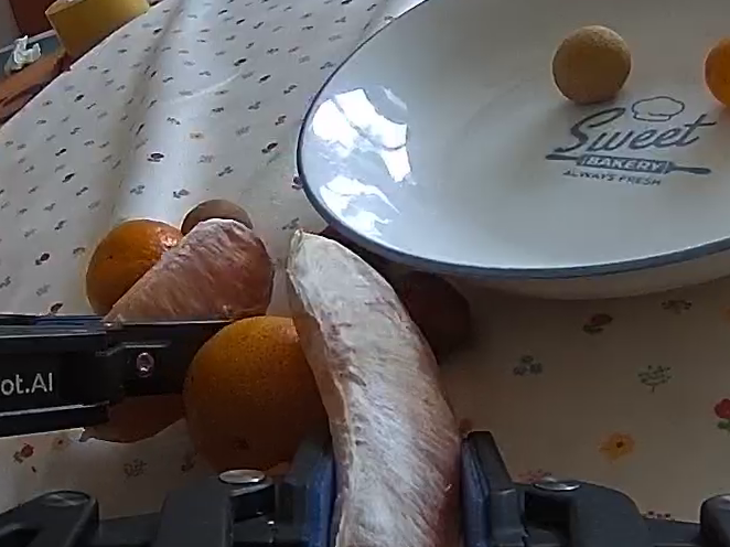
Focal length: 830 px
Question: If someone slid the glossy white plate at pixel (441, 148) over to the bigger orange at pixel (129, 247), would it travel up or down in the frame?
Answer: down

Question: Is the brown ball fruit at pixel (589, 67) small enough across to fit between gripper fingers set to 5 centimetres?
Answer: yes

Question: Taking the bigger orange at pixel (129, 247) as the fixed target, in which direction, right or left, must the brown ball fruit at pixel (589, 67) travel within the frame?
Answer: left

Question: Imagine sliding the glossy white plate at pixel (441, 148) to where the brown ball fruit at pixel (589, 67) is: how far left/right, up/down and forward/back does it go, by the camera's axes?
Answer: 5.0 centimetres right, then 2.6 centimetres up, then 1.4 centimetres back

